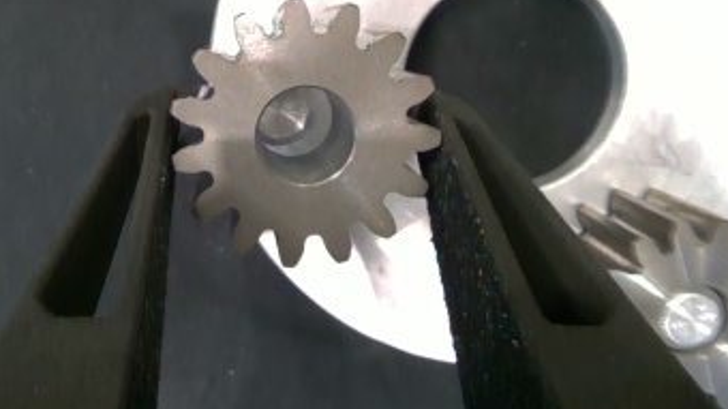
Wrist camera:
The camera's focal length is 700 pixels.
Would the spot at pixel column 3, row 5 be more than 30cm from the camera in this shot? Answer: no
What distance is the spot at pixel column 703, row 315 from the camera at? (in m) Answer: roughly 0.154m
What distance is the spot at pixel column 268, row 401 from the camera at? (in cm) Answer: roughly 18.7cm
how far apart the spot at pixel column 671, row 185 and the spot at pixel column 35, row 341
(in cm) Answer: roughly 15.3cm
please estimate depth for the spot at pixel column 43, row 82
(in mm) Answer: roughly 156mm
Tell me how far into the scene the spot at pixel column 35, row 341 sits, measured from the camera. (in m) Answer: roughly 0.070m
